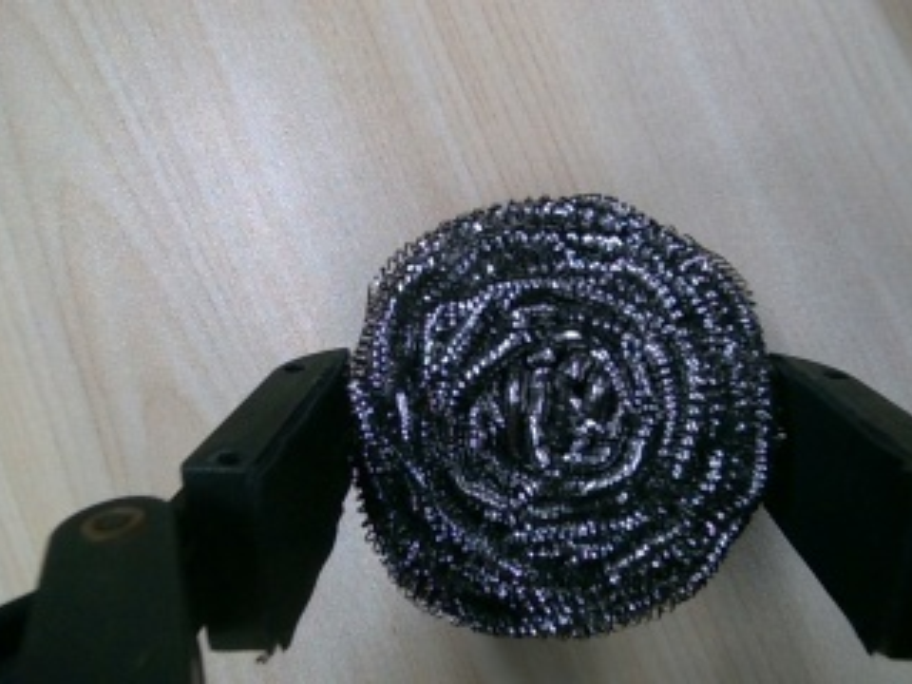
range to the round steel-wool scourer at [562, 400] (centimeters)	7.5
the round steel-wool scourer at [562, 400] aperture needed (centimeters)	5.1
